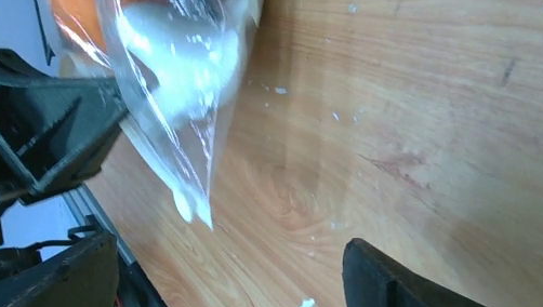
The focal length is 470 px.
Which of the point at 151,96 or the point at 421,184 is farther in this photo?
the point at 151,96

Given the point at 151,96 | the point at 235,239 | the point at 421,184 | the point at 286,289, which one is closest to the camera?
the point at 421,184

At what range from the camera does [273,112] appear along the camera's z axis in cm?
22.3

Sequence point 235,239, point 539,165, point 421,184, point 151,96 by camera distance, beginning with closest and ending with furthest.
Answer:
point 539,165
point 421,184
point 151,96
point 235,239

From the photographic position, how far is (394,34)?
6.29 inches

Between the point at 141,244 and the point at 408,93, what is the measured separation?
32.5 cm

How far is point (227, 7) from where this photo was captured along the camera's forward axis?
0.605 ft

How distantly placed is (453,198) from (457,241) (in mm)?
14

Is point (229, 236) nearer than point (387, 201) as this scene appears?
No

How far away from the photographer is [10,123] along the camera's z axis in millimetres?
261

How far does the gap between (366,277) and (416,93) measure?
0.219 feet

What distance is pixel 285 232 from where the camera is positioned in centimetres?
22.5

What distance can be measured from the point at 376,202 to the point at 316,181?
0.115 feet

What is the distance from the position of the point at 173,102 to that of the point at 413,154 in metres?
0.101

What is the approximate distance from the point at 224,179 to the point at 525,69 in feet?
0.579

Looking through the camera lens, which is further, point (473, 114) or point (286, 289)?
point (286, 289)

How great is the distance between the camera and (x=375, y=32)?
16.6 centimetres

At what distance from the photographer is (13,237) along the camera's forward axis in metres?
0.723

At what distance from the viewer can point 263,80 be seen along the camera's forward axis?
0.227 meters

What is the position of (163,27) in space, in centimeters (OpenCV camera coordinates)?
(-4.4, -5.1, 18.9)

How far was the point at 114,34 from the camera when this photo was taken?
0.197 meters

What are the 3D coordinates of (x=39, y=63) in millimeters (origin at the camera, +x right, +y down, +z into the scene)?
(-333, -129, 658)

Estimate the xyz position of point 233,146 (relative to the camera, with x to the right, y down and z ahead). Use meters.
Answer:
(-0.021, -0.004, 0.258)
